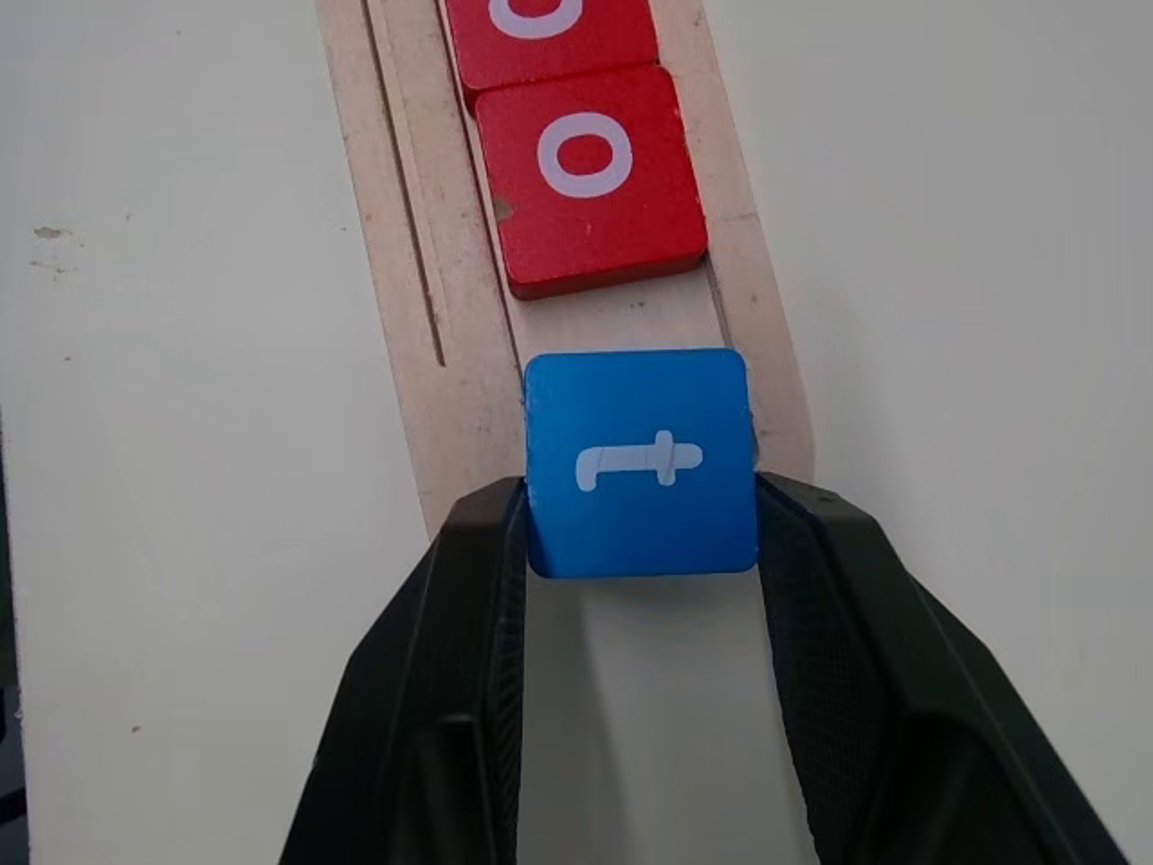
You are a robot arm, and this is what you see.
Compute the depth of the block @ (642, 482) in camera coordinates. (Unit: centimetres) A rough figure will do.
9
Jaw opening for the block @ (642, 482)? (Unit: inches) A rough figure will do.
1
